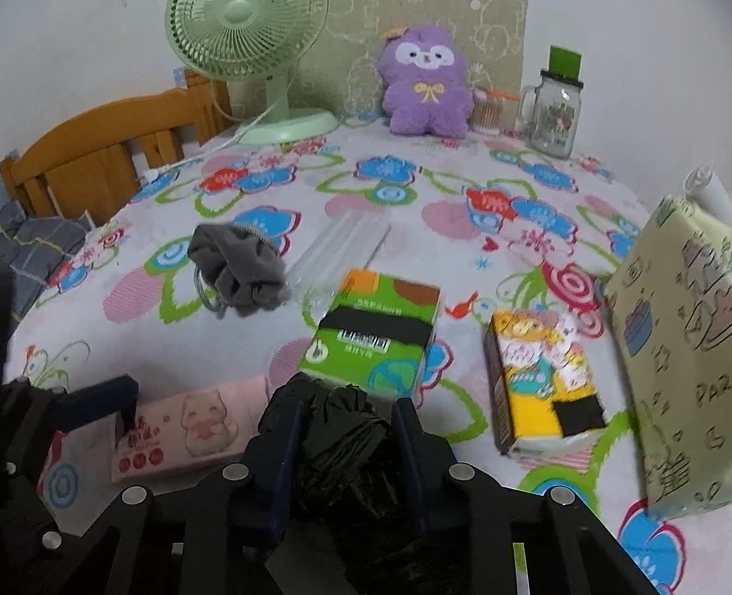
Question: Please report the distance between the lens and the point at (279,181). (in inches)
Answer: 13.4 in

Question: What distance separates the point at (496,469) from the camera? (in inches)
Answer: 5.1 in

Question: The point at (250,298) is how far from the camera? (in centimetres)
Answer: 18.6 cm

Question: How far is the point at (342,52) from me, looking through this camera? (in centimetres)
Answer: 49.6 cm

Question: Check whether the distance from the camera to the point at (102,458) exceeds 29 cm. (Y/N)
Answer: N

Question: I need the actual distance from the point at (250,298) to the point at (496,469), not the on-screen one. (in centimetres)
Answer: 15.7 cm

